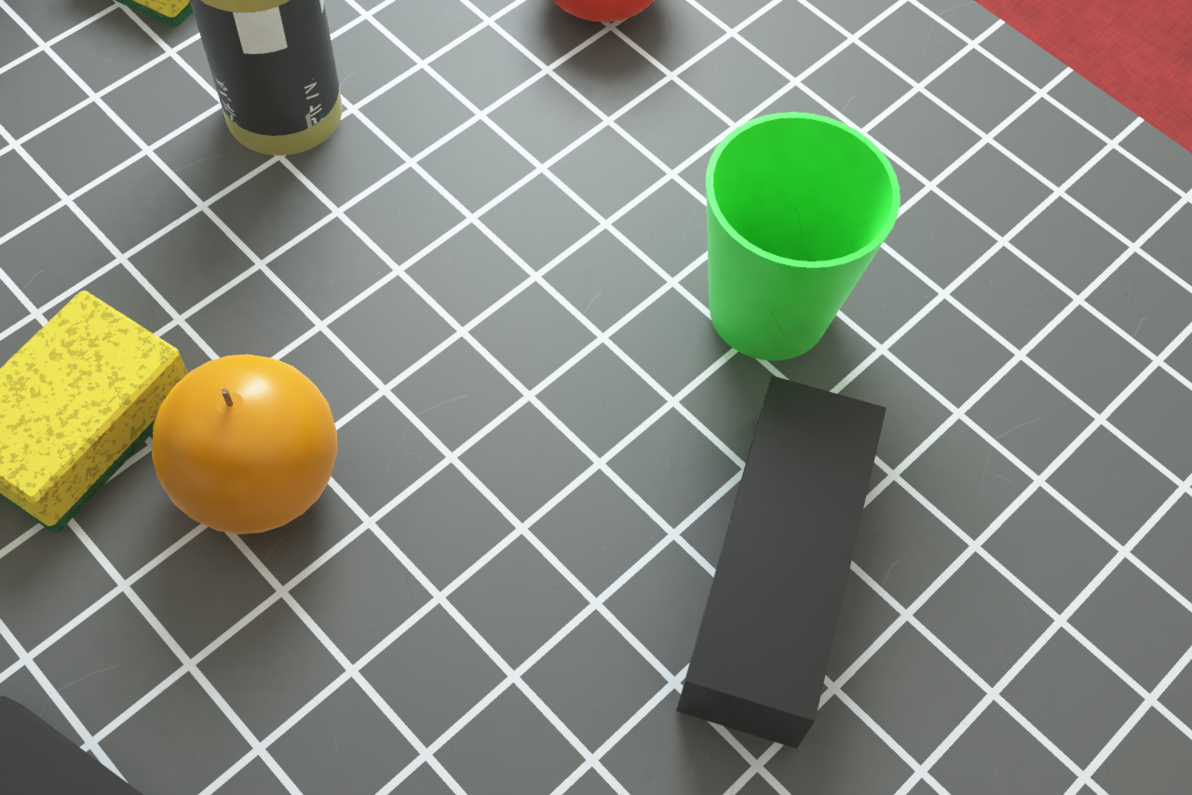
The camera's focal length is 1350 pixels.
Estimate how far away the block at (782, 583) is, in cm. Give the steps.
Real size ≈ 14.5 cm
Edge pixels: (741, 731), (836, 394)
Apparent size = √((836 − 741)² + (731 − 394)²) = 350 px
Depth = focal length × real size ÷ apparent size = 1350 × 14.5 ÷ 350 = 55.9 cm
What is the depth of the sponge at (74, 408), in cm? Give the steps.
Real size ≈ 6.3 cm
Edge pixels: (16, 354), (127, 458)
Apparent size = √((127 − 16)² + (458 − 354)²) = 152 px
Depth = focal length × real size ÷ apparent size = 1350 × 6.3 ÷ 152 = 56.0 cm
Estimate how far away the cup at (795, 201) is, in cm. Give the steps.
Real size ≈ 10.7 cm
Edge pixels: (714, 325), (845, 125)
Apparent size = √((845 − 714)² + (325 − 125)²) = 239 px
Depth = focal length × real size ÷ apparent size = 1350 × 10.7 ÷ 239 = 60.4 cm
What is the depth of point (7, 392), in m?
0.563
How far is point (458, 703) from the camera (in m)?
0.540
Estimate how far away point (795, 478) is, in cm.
55.0
